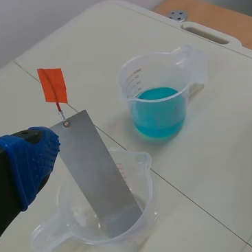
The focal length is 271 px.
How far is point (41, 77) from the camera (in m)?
0.230
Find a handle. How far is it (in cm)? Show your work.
Pixel: (52, 84)
Opposite edges: (45, 96), (66, 90)
Size in the image = sqrt((66 - 45)^2 + (96 - 90)^2) = 22 px
Physical size: about 2.0 cm
Depth = focal length * physical size / size in the image = 271 * 2.0 / 22 = 24.6 cm
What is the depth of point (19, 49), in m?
0.685
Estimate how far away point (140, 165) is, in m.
0.272
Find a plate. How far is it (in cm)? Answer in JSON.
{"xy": [97, 174], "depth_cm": 28.3}
